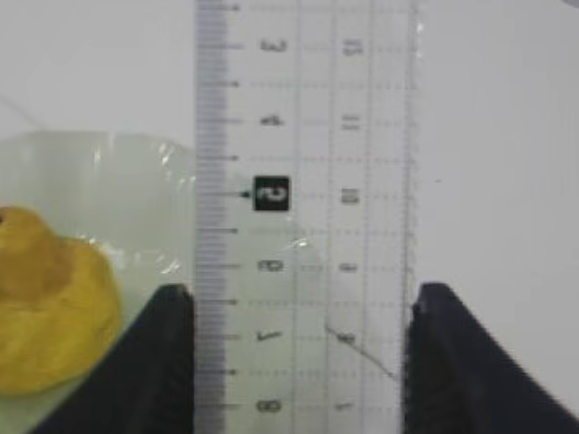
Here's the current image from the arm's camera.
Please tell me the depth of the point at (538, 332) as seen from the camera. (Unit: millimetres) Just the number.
479
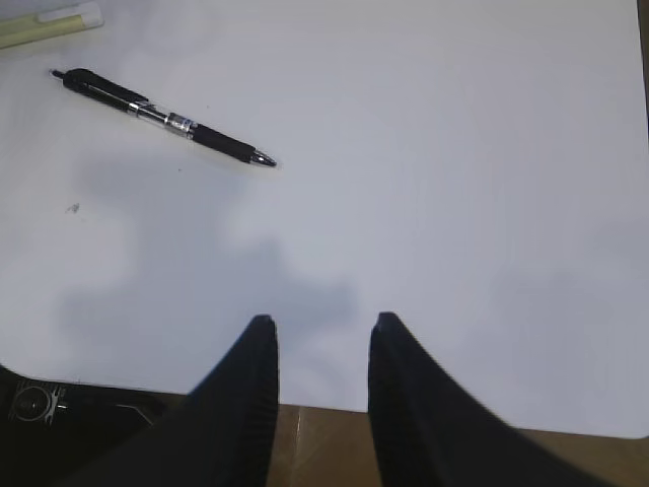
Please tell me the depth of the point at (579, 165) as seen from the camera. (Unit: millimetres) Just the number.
361
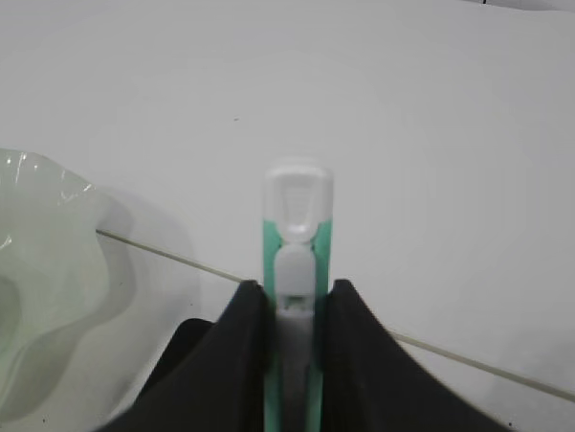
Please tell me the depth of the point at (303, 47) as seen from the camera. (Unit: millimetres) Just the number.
554
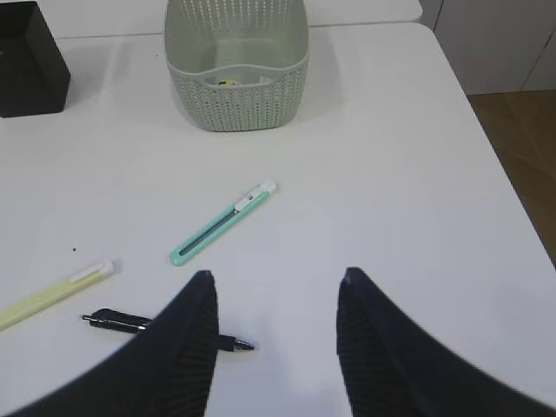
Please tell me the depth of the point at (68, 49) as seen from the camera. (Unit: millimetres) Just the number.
595
